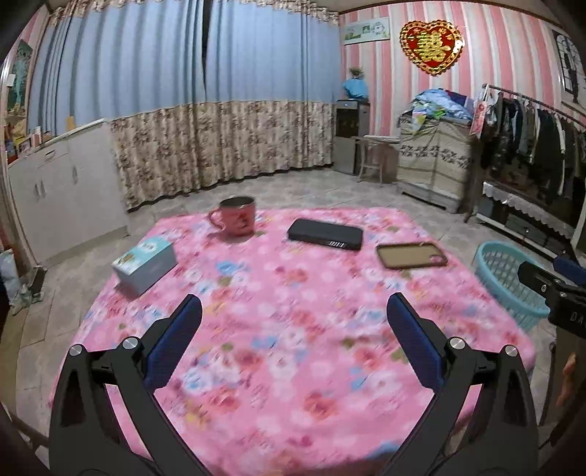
Operator: Where would the pink mug be in the camera's coordinate system (x right, y down, z forward)? Give x, y, z in centimetres.
Robot: (-11.4, -3.3, 45.1)
